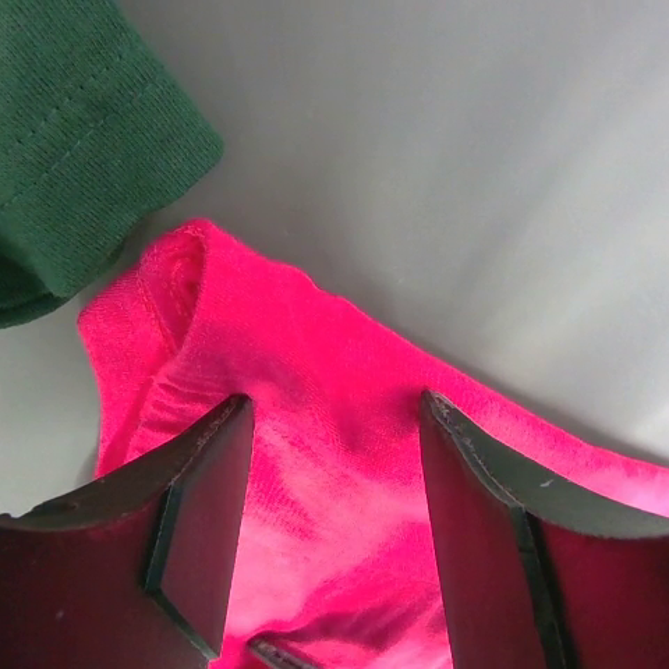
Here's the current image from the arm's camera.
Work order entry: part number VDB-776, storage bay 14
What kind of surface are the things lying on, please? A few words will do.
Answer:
A smooth, plain grey surface
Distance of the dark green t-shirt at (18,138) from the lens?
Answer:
Around 8.5 cm.
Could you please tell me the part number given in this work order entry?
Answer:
Part number VDB-776
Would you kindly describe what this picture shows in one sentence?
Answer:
Two gripper fingers are positioned over a bright pink piece of fabric on a grey surface, with a dark green piece of fabric in the upper left corner.
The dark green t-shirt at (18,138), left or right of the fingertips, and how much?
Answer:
Left: 5.0 cm.
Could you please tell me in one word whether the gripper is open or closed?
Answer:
Open
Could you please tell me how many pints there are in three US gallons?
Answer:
There are 24 US pints in three US gallons.
